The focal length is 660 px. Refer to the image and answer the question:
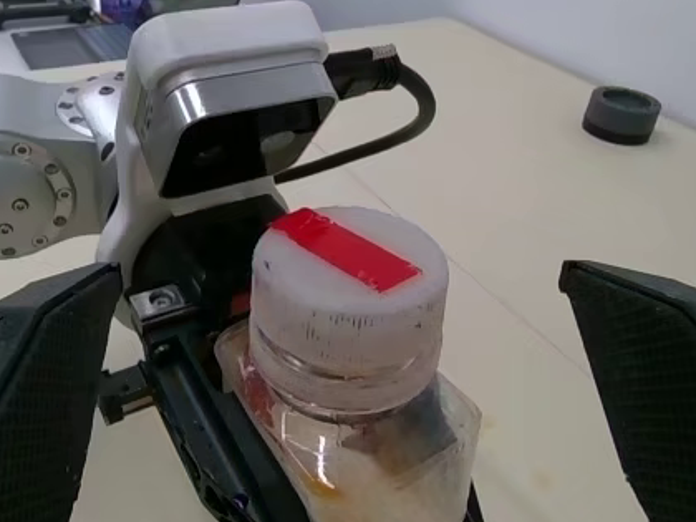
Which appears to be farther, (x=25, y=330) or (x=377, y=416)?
(x=377, y=416)

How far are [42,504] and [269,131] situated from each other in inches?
3.80

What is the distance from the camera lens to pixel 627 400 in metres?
0.091

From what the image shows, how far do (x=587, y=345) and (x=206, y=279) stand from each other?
0.296 feet

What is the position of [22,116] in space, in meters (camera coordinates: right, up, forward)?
(-0.107, 0.047, 0.203)

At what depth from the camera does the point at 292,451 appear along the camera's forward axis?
0.125 meters

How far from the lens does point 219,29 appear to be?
5.34 inches

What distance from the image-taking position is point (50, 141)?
0.662 ft

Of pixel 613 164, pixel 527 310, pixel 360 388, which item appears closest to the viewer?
pixel 360 388

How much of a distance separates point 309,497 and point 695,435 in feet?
0.229

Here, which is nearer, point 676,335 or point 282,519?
point 676,335

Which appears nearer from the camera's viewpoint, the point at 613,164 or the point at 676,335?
the point at 676,335

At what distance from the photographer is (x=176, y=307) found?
160mm

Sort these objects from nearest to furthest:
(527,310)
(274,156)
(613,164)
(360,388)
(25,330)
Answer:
(25,330)
(360,388)
(274,156)
(527,310)
(613,164)

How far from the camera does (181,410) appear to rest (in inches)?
5.54

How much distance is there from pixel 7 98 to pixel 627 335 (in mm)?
200

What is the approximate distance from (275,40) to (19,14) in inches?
41.87

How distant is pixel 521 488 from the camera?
31.7 centimetres

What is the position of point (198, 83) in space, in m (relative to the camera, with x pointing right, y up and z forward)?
(-0.031, 0.036, 0.130)

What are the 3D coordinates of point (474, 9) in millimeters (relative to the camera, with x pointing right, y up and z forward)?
(170, 340, 883)

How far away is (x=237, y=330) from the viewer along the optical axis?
152 mm

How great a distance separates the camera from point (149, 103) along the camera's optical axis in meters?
0.135
